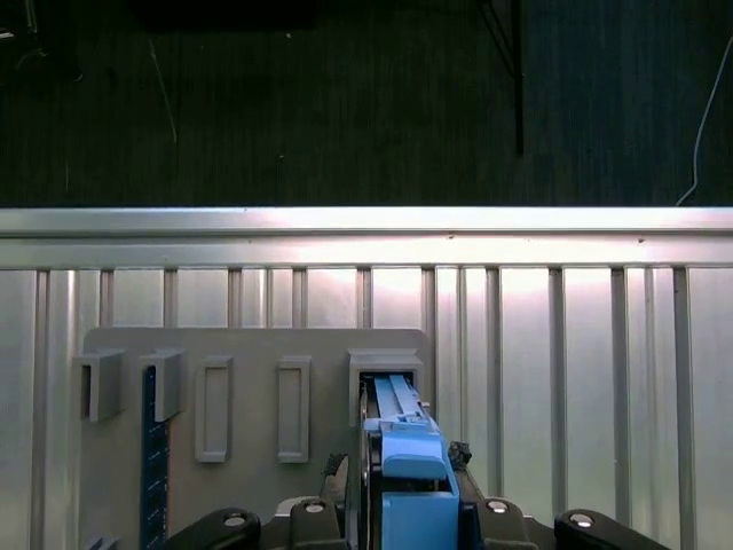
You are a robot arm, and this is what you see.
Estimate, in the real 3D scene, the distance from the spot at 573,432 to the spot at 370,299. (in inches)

5.9 in

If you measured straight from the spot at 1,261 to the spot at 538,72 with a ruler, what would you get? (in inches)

46.8 in

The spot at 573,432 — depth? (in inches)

11.0 in

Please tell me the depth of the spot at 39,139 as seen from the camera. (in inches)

43.3 in

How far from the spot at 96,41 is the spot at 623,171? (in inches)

53.2 in

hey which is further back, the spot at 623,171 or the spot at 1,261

the spot at 623,171

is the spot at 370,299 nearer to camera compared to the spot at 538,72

yes

